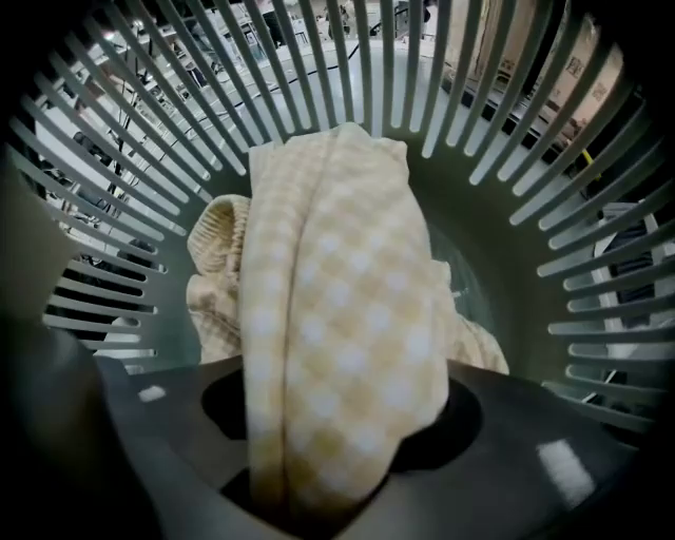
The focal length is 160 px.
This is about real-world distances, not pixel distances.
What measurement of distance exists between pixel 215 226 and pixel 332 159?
10.3 cm

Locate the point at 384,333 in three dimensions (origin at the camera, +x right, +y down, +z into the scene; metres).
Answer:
(0.019, 0.025, 0.060)

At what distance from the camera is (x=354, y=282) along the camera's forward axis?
0.222 ft

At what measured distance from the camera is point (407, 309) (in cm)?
6.3

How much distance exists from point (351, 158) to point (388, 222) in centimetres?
5.3

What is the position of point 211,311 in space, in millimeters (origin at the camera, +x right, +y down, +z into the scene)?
(-91, 29, 95)

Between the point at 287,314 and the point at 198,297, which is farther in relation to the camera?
the point at 198,297

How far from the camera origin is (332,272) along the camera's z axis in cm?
7.0

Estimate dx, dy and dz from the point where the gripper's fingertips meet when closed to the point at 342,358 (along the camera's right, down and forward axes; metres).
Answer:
(0.009, -0.019, -0.048)

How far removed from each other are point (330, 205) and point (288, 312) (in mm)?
57

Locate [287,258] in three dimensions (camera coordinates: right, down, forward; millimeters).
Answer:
(-24, -6, 73)

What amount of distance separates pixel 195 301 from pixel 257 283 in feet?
0.247

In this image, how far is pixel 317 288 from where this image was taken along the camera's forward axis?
6.8 cm

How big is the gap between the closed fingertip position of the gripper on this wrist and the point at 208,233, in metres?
0.129

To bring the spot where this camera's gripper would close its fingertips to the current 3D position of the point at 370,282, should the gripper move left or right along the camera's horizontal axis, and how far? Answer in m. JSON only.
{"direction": "right", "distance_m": 0.021}

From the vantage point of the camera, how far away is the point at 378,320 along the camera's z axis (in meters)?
0.062

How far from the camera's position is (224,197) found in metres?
0.100

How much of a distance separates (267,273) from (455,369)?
10.5cm

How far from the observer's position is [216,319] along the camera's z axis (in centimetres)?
9.5

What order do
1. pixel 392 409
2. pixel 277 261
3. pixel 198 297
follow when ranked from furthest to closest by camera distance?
1. pixel 198 297
2. pixel 277 261
3. pixel 392 409

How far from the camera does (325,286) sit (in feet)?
0.224

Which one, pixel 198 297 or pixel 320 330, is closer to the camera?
pixel 320 330

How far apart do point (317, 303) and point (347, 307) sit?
13mm

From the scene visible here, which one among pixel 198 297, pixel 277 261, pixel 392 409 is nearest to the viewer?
pixel 392 409

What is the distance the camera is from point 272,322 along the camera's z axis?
0.064 m

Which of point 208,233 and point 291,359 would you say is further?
point 208,233
